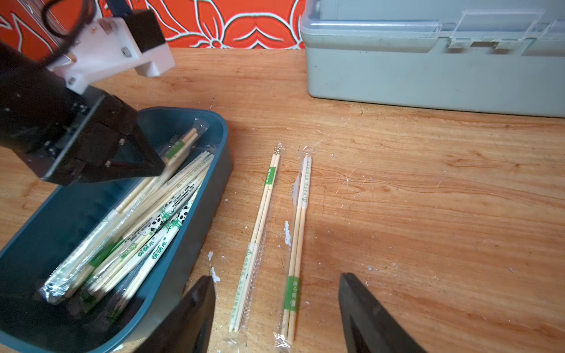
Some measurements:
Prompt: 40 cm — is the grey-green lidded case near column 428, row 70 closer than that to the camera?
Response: yes

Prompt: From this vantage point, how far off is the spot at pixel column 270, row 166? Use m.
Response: approx. 0.282 m

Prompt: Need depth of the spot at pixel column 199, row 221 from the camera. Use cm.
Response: approx. 20.8 cm

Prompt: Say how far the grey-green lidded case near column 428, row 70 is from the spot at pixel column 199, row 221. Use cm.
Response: approx. 33.8 cm

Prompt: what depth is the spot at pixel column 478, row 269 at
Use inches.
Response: approx. 7.6 in

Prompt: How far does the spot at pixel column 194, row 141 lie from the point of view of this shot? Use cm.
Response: approx. 29.4 cm

